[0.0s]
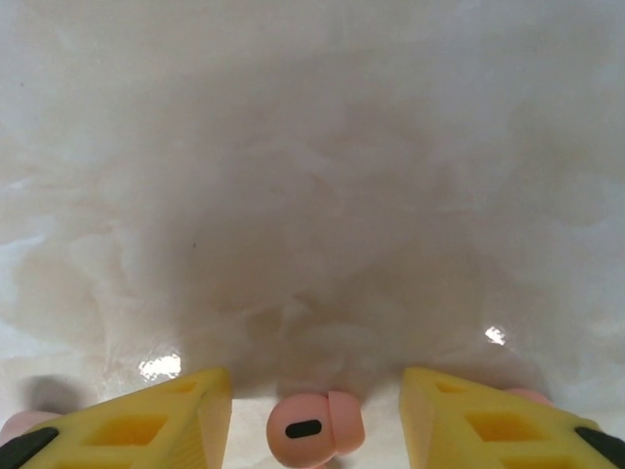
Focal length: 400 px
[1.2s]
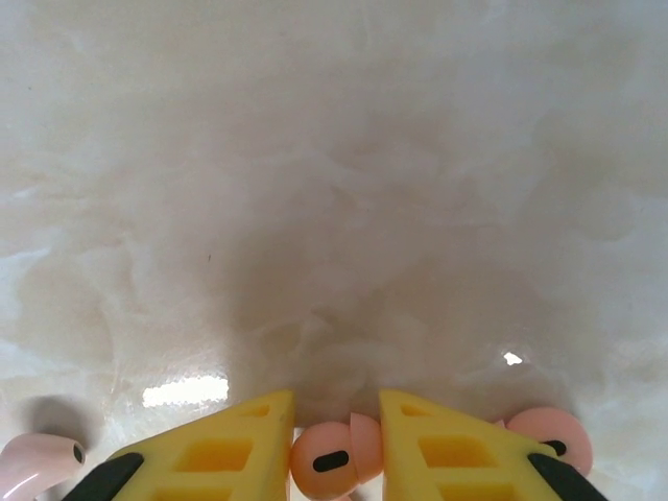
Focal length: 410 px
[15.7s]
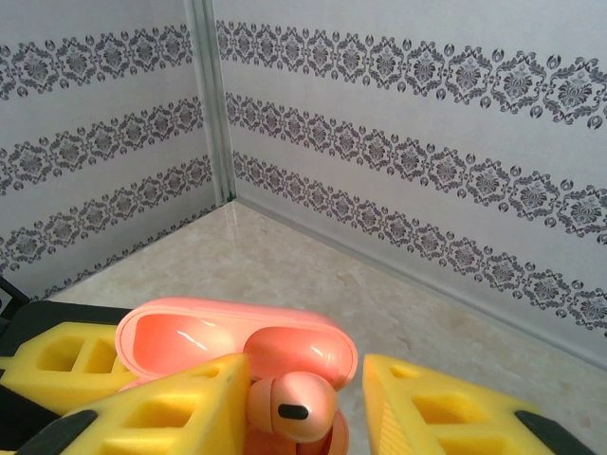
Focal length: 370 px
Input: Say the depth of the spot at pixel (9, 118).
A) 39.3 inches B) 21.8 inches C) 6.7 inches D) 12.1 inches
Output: B)
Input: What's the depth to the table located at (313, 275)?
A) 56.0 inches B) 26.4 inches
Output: B)
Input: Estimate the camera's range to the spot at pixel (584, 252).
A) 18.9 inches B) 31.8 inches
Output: A)
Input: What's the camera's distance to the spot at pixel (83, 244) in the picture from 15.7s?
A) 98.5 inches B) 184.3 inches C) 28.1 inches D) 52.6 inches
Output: C)
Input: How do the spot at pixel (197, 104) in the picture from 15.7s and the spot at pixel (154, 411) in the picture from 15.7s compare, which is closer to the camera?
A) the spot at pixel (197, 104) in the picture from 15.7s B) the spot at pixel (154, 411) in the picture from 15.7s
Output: B)
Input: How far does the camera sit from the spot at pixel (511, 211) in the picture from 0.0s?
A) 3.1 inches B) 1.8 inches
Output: A)
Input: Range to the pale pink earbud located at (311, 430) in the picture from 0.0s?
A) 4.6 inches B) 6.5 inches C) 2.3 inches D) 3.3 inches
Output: D)
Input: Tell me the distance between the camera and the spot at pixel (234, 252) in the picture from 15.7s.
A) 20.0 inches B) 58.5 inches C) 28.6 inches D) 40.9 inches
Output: C)
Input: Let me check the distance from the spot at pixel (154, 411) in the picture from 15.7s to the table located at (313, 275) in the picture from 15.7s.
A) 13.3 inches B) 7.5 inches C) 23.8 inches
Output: C)
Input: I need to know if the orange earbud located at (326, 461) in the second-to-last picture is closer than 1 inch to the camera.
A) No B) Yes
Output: A)
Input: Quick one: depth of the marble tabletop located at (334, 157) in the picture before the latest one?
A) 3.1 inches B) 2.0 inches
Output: A)
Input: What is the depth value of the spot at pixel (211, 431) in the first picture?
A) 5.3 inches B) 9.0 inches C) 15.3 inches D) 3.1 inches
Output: D)
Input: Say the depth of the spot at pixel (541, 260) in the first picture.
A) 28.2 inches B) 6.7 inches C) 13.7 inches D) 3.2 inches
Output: D)
